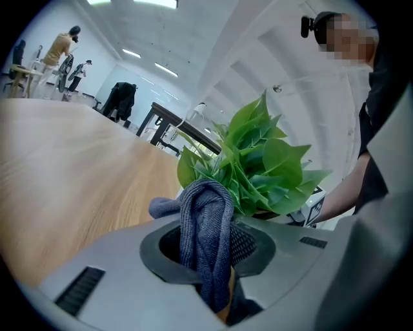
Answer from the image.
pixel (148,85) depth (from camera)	11.5 feet
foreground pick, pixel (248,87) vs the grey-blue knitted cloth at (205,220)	the grey-blue knitted cloth at (205,220)
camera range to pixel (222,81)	10.0 feet
